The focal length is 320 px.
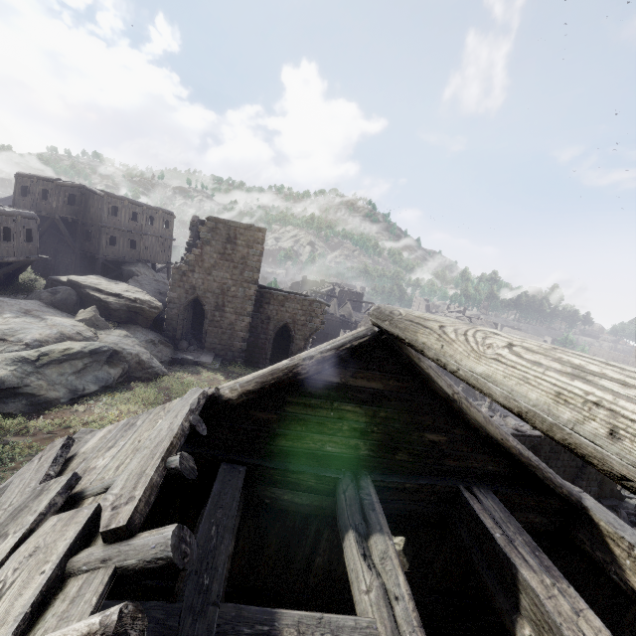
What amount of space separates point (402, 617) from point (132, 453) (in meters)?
3.37

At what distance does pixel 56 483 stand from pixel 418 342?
3.77 meters

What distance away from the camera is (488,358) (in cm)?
197

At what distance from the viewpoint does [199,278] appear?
22938 mm

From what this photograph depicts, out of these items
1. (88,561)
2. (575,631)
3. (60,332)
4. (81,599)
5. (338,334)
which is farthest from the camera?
(338,334)

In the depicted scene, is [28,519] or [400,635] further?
[400,635]

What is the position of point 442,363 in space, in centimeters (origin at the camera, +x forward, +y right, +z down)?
(264, 103, 37)

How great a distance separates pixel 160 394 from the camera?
49.8ft

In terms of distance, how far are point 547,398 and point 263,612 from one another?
10.8ft

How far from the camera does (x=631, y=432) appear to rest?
1079 millimetres

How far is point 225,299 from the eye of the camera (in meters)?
23.5

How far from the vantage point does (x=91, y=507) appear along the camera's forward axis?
8.72ft

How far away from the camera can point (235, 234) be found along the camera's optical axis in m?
22.8

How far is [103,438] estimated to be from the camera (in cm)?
448

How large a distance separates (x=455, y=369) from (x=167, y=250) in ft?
132

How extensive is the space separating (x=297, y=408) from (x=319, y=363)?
89 cm

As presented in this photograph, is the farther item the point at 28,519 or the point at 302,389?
the point at 302,389

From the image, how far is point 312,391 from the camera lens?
205 inches

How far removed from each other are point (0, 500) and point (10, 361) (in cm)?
1227

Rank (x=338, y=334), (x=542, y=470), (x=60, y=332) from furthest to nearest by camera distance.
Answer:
(x=338, y=334) > (x=60, y=332) > (x=542, y=470)

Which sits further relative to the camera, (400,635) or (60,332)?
(60,332)

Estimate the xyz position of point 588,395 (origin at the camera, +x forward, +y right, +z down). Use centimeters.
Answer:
(128, 109, 31)

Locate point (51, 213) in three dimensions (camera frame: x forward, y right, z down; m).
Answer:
(26.30, -22.06, -8.67)
